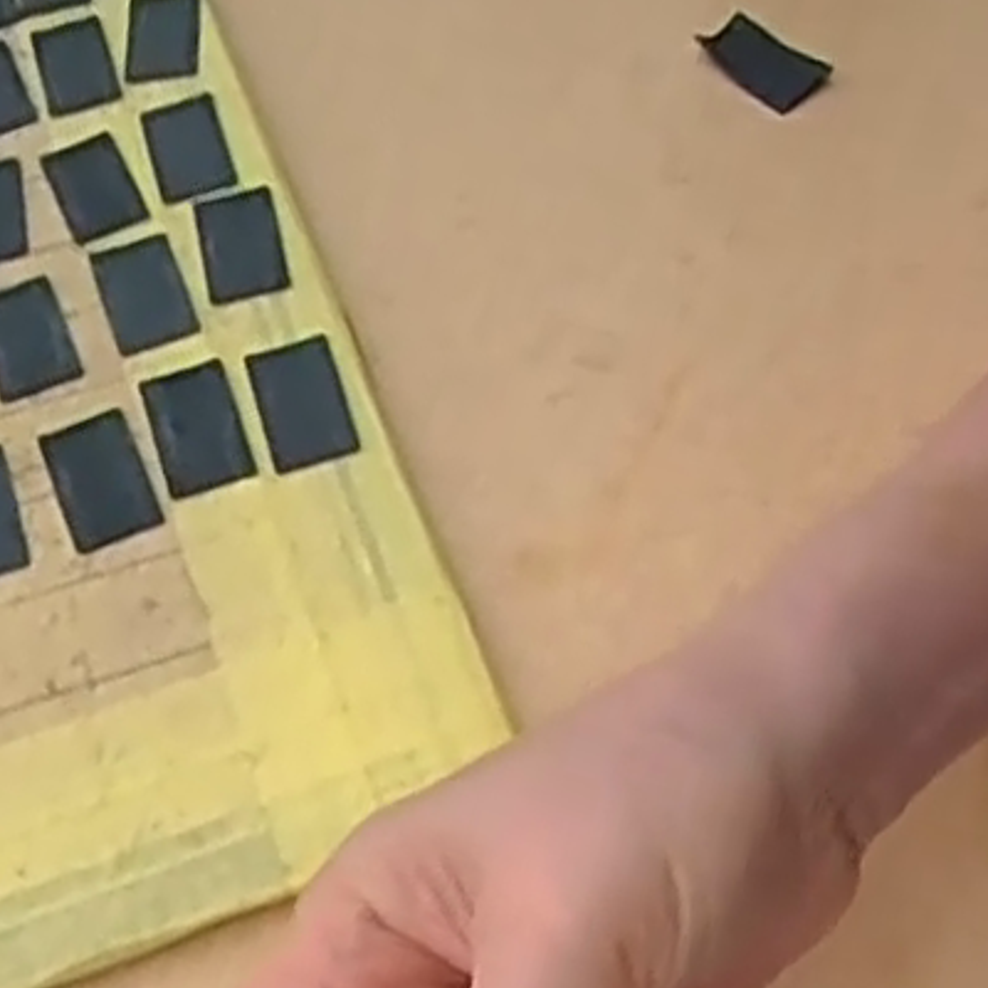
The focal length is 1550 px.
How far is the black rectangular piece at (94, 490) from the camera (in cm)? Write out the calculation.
Opposite edges: (78, 423), (123, 540)
Physical size ≈ 3.3 cm
Size in pixels = sqrt((123 - 78)^2 + (540 - 423)^2) = 125 px
Distance from the camera = focal length * physical size / size in pixels = 1550 * 3.3 / 125 = 40.9 cm
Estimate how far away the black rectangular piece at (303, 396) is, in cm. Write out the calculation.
Opposite edges: (286, 346), (320, 464)
Physical size ≈ 3.3 cm
Size in pixels = sqrt((320 - 286)^2 + (464 - 346)^2) = 123 px
Distance from the camera = focal length * physical size / size in pixels = 1550 * 3.3 / 123 = 41.6 cm
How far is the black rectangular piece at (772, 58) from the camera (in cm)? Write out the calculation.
Opposite edges: (697, 35), (809, 100)
Physical size ≈ 4.1 cm
Size in pixels = sqrt((809 - 697)^2 + (100 - 35)^2) = 129 px
Distance from the camera = focal length * physical size / size in pixels = 1550 * 4.1 / 129 = 49.3 cm
